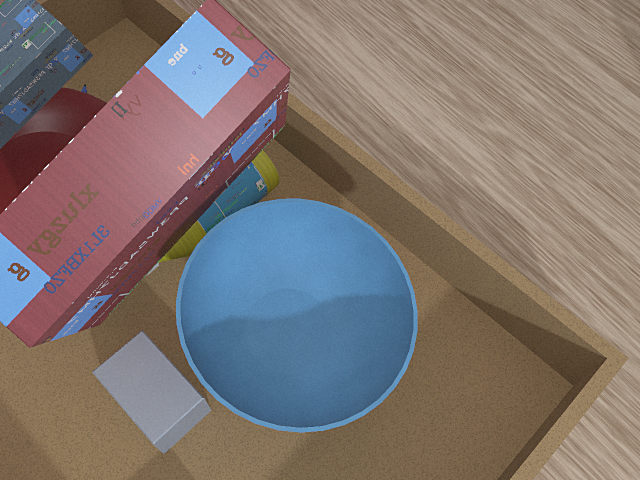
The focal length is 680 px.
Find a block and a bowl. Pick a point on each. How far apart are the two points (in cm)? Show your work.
Block: pixel (152, 391), depth ≈ 50.2 cm
Bowl: pixel (296, 315), depth ≈ 52.9 cm
Difference across the image ≈ 11.9 cm
Depth difference = 52.9 - 50.2 = 2.7 cm
Distance = √(difference across the image² + depth difference²) = √(11.9² + 2.7²) = 12.2 cm
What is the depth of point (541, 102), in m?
0.68
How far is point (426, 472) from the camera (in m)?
0.51
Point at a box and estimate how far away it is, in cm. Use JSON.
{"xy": [138, 176], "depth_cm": 39.6}
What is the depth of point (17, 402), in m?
0.54
